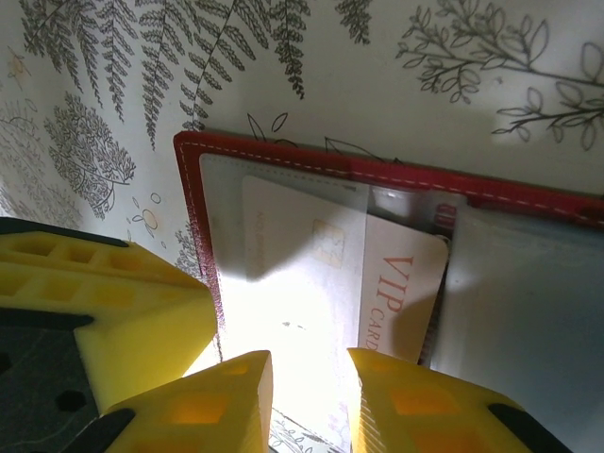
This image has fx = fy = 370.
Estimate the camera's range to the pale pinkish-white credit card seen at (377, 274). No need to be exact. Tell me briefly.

The pale pinkish-white credit card seen at (377, 274) sits about 3 inches away.

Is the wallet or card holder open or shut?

Open

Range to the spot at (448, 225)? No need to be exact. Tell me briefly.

Roughly 3 inches from the viewpoint.

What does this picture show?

Yellow gripper fingers are above an open red-edged card holder with a VIP card in a clear pocket, lying on a white surface patterned with leaves and ferns.

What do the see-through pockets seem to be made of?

Clear plastic

